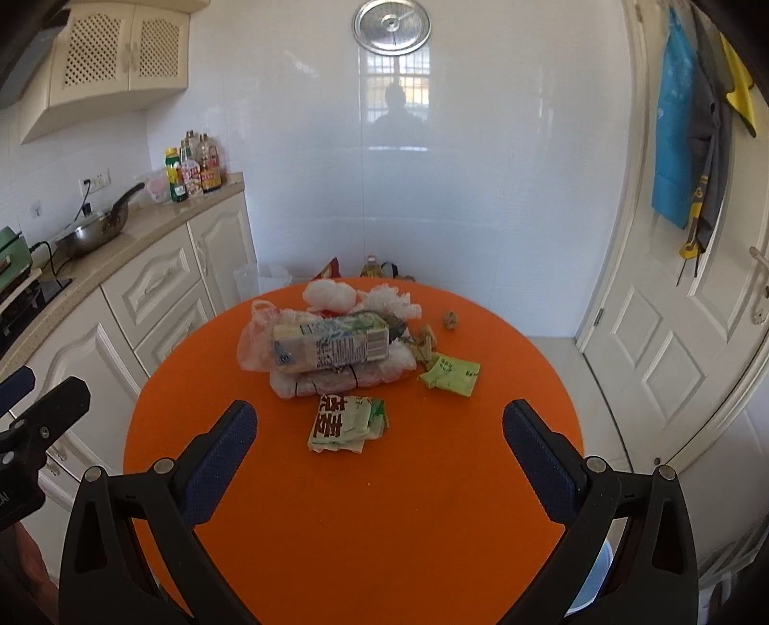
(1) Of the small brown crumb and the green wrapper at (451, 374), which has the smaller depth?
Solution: the green wrapper
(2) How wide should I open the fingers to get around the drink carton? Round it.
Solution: About 6 cm, judging by the image.
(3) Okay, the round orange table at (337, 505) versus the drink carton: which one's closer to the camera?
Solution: The round orange table is in front.
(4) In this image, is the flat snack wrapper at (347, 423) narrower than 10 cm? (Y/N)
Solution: Y.
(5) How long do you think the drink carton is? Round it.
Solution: 13 cm end to end.
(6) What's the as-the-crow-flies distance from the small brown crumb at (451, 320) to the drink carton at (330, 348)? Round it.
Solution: I'd say 19 cm.
